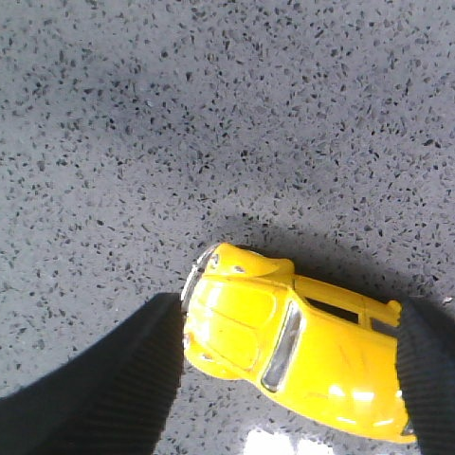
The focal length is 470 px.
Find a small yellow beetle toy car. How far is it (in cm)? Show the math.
Pixel: (312, 341)
Edge pixels: (283, 405), (330, 285)
Apparent span = √((330 − 283)² + (405 − 285)²) = 129 px
Physical span ≈ 4.4 cm
Depth = focal length × physical span ÷ apparent span = 470 × 4.4 ÷ 129 = 16.0 cm
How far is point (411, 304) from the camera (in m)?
0.109
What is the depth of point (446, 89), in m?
0.191
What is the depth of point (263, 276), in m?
0.165
